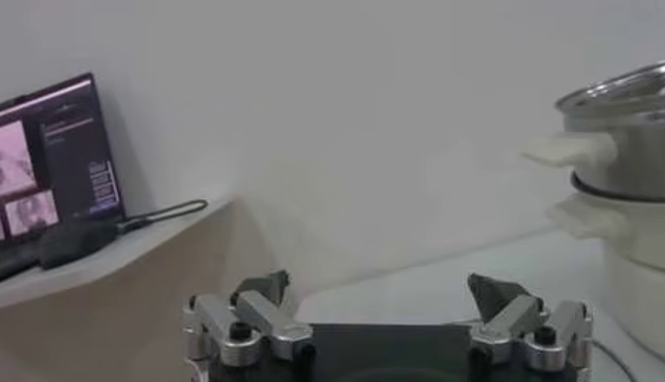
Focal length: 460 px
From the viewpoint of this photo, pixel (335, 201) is seventy-seven centimetres away.
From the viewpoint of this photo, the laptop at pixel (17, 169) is eighty-seven centimetres away.
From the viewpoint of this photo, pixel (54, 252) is fifty-five centimetres away.
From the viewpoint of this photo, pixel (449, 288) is sixty-three centimetres away.
